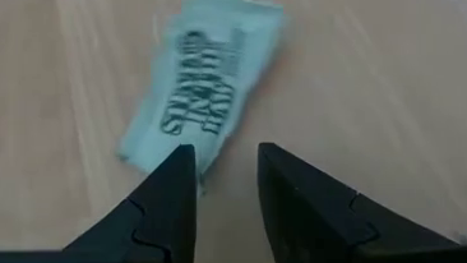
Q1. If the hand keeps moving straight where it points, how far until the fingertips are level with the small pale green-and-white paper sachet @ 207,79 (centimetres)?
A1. 1.5 centimetres or so.

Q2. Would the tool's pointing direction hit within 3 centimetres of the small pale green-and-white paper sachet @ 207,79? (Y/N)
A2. Y

